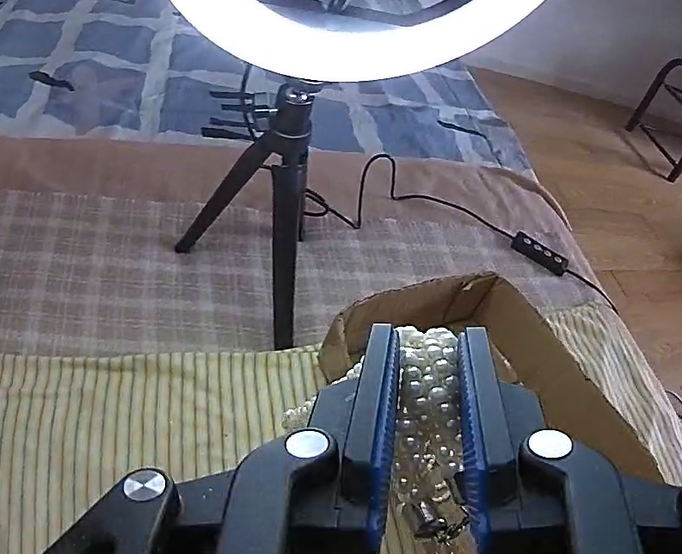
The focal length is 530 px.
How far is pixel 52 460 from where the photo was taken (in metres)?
0.306

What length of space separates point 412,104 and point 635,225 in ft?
3.069

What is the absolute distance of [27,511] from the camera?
10.90 inches

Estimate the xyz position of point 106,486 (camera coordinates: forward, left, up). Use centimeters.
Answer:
(30.7, 15.8, -14.0)

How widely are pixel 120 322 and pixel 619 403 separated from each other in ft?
1.485

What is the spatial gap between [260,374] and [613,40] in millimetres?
2000

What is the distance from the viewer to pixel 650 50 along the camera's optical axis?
177.0 centimetres

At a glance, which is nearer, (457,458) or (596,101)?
(457,458)

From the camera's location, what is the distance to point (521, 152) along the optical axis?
76.6 cm

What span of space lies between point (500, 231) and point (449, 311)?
183mm

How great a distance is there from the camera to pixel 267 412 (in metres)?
0.377

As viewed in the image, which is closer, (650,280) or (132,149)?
(132,149)

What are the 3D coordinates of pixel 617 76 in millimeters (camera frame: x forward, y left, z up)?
(1873, -1143, 821)

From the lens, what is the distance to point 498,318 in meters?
0.456

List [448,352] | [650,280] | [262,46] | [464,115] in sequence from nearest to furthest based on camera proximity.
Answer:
[448,352] < [262,46] < [464,115] < [650,280]

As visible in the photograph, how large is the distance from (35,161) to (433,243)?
429 mm

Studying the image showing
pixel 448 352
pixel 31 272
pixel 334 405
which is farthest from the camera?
pixel 31 272

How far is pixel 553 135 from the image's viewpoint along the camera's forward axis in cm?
157.3

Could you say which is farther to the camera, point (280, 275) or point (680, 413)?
point (680, 413)

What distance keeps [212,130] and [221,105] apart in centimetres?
6.1

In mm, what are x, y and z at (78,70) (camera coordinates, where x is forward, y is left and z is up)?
(602, 358, 254)

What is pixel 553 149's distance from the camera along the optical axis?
1.510m

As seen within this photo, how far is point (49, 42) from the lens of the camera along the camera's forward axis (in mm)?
634
